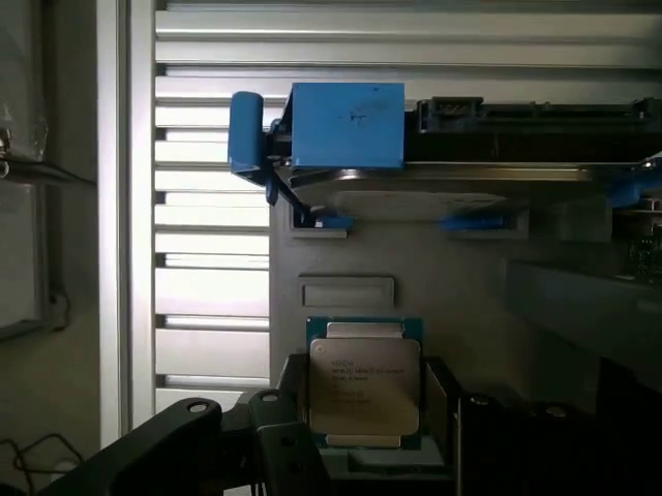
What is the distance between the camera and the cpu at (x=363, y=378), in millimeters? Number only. 142
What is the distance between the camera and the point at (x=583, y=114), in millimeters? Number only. 98
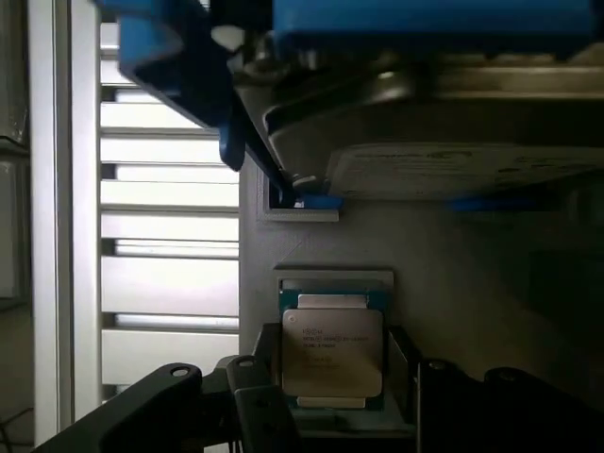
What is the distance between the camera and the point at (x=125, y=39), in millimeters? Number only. 33
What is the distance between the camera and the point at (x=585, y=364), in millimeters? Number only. 181
